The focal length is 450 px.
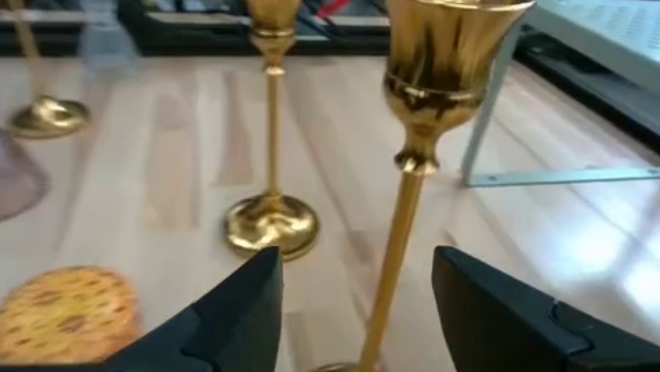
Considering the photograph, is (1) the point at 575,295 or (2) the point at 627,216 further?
(2) the point at 627,216

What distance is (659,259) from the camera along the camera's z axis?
325 millimetres

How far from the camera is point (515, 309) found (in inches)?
2.89

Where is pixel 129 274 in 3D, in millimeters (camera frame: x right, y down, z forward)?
(-123, 54, 272)

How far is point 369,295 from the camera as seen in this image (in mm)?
274

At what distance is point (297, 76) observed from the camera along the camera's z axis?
55.0 centimetres

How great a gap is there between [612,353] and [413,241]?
0.854 ft

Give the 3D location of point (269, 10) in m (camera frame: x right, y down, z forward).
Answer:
(-0.029, -0.085, 0.219)

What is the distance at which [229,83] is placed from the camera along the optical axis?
0.52 m

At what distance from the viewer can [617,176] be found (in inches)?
16.35

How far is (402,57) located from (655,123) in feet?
1.70

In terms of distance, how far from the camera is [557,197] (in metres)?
0.38

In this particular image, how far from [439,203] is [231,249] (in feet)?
0.55

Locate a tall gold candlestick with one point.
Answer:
(413, 194)

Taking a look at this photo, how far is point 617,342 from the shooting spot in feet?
0.21

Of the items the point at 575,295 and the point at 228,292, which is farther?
the point at 575,295

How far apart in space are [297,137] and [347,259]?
6.51 inches

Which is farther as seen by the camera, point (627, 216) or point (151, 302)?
point (627, 216)
